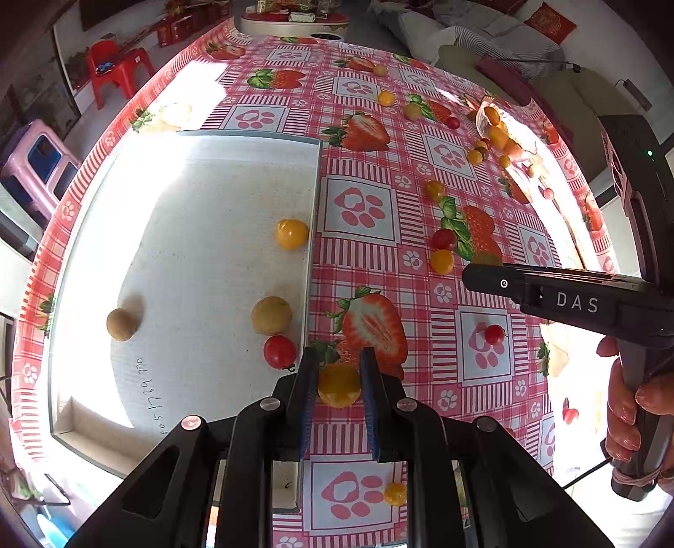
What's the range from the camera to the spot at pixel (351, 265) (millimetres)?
210 millimetres.
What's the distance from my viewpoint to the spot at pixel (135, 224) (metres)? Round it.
0.18 metres.
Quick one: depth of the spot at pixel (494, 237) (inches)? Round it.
10 inches.
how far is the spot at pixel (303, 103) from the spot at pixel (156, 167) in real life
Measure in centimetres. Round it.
20 centimetres.
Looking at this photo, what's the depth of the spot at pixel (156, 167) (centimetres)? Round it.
20 centimetres.
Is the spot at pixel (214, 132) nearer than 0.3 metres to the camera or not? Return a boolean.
True
